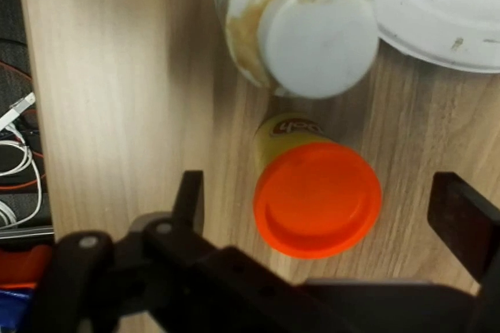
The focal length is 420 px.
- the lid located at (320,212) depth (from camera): 17 cm
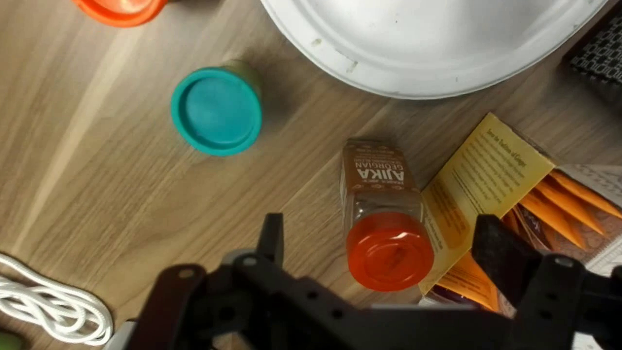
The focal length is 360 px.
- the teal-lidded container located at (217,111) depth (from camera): 20 cm
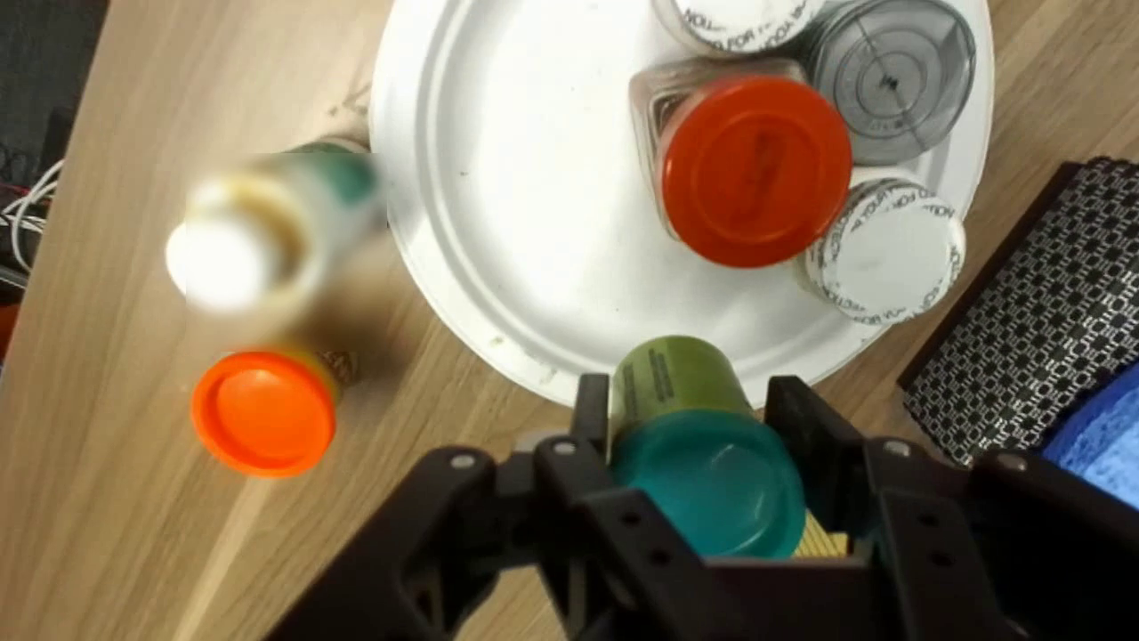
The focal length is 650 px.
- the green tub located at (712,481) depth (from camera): 15 cm
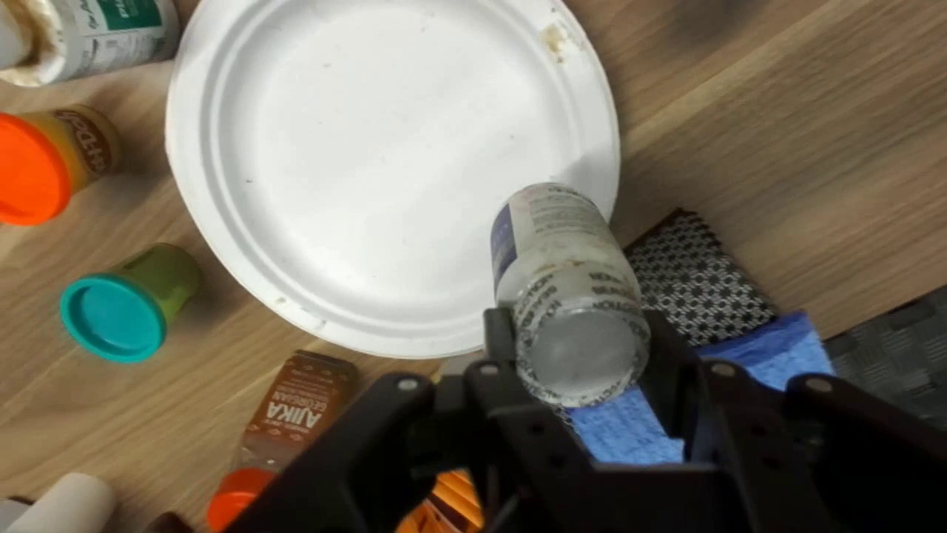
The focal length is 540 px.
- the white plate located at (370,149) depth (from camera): 28 cm
